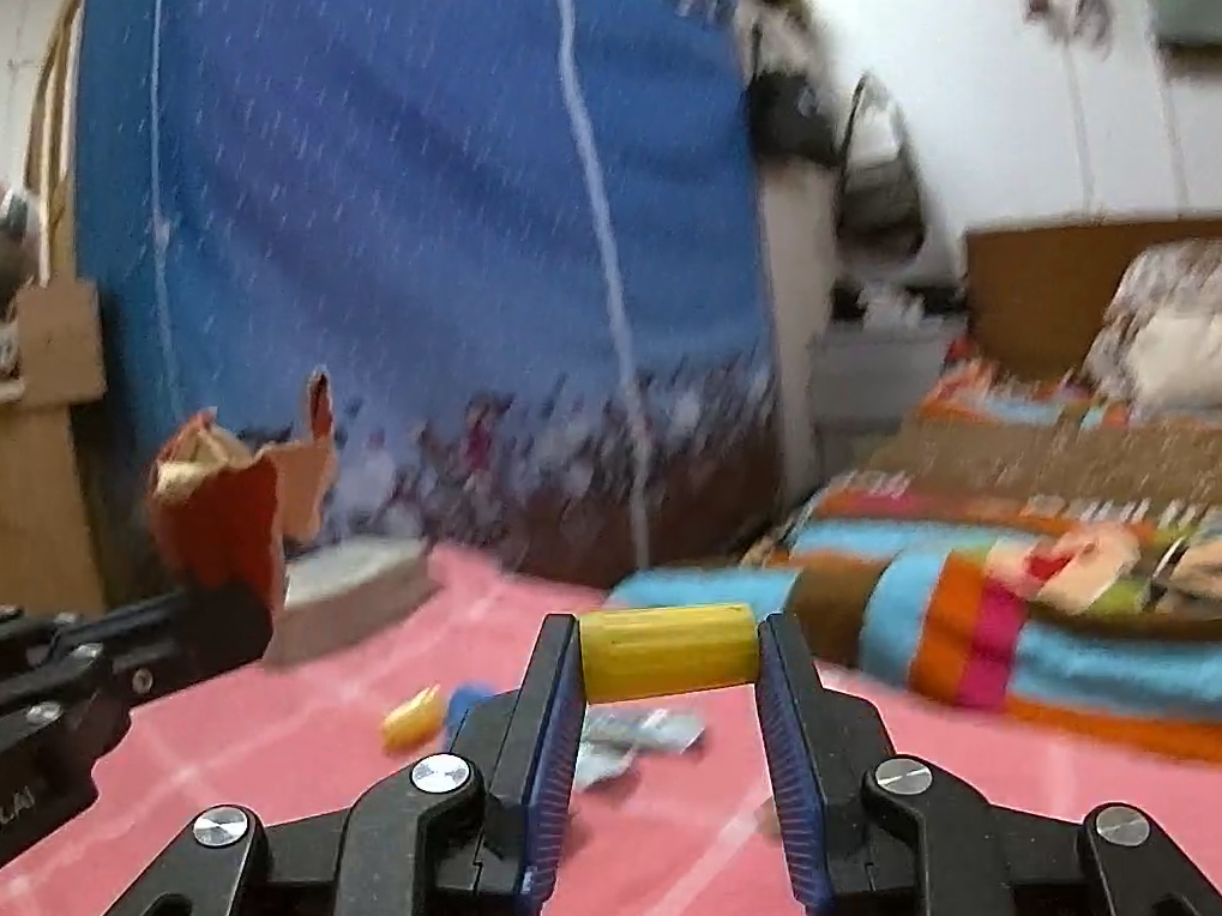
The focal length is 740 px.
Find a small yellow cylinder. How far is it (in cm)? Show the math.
Position in the image: (668, 655)
Edges: (666, 606), (673, 695)
Size in pixels = sqrt((673 - 666)^2 + (695 - 606)^2) = 89 px
Real size: about 1.5 cm
Depth = focal length * real size / size in pixels = 740 * 1.5 / 89 = 12.5 cm
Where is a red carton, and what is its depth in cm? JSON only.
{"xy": [224, 508], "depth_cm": 13.9}
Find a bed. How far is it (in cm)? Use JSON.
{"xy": [1205, 580], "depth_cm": 50.7}
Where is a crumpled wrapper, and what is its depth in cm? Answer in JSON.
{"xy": [638, 739], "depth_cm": 27.0}
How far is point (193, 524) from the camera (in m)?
0.14
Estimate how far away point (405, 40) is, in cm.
94.0
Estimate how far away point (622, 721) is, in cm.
28.1
